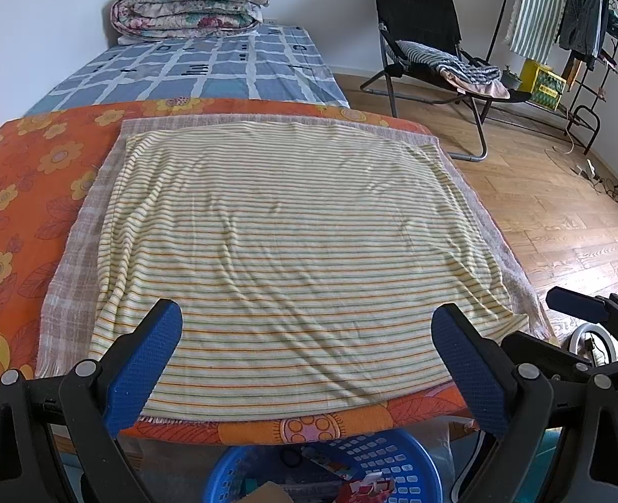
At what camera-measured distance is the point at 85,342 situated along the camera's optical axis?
246 mm

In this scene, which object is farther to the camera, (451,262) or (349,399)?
(451,262)

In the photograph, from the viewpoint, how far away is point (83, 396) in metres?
0.057

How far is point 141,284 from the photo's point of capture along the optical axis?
298 millimetres

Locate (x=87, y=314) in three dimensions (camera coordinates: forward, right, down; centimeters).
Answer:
(26.4, -23.3, 7.4)

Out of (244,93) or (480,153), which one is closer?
(244,93)

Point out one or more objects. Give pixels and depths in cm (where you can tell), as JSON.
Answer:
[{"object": "folded floral quilt", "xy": [190, 2], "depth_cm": 96.2}, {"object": "wooden plank floor", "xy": [569, 221], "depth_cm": 109.4}, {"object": "low bed", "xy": [212, 70], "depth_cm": 80.3}, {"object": "black metal rack", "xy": [611, 61]}, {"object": "black folding chair", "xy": [424, 35], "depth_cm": 127.3}]

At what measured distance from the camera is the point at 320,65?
0.936 metres

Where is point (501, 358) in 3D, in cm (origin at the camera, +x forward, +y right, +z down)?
(7.6, 5.7, 3.3)

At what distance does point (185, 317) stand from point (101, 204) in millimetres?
221

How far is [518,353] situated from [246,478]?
0.461 m

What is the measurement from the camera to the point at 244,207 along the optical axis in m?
0.397

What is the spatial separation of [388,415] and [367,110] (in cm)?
145.7

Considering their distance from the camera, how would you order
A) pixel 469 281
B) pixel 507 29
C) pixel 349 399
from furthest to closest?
pixel 507 29
pixel 469 281
pixel 349 399

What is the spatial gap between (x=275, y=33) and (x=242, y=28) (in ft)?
0.703

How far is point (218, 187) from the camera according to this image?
0.411 m

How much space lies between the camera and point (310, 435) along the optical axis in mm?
247

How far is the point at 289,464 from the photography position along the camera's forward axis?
0.454 meters
